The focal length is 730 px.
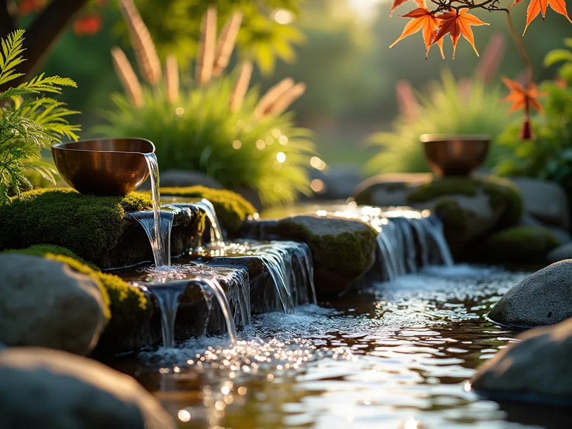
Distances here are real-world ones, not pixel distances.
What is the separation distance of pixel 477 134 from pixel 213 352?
9.14m

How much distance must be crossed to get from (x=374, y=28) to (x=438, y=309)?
3537cm

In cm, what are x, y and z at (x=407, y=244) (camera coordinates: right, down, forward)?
(125, 31, 753)

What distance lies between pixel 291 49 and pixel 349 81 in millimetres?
3603

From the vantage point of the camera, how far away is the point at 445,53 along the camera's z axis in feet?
98.3

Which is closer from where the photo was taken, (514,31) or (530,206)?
(514,31)

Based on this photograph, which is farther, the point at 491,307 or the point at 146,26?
the point at 146,26

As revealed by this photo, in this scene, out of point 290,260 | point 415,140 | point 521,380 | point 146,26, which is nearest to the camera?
point 521,380

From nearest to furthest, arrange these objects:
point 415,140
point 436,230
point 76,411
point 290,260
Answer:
point 76,411, point 290,260, point 436,230, point 415,140

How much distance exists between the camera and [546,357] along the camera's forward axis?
3.38 m

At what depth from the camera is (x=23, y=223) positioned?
4859 mm

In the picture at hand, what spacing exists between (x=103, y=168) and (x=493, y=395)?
3090mm

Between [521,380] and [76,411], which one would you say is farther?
[521,380]

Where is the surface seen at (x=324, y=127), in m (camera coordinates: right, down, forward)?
(1.72, -3.90, 32.84)

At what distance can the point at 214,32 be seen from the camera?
9195 millimetres

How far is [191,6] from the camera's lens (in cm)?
953

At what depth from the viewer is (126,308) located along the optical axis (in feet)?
13.4

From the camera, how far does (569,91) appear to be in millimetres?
10258

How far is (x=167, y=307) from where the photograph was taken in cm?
432

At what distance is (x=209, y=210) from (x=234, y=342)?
202 cm

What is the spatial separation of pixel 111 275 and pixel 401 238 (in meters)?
3.86

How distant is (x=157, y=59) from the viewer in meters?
9.54

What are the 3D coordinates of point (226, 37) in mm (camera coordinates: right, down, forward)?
(-734, -2182, 9023)
